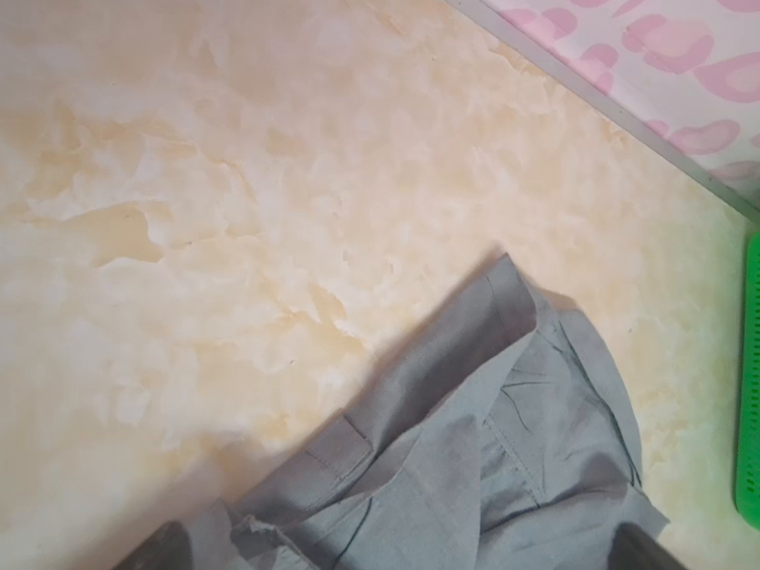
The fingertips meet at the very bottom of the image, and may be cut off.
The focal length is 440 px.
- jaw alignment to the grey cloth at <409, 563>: Right: 1.0 centimetres; down: 15.8 centimetres
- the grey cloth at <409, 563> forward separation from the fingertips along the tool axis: 10.4 centimetres
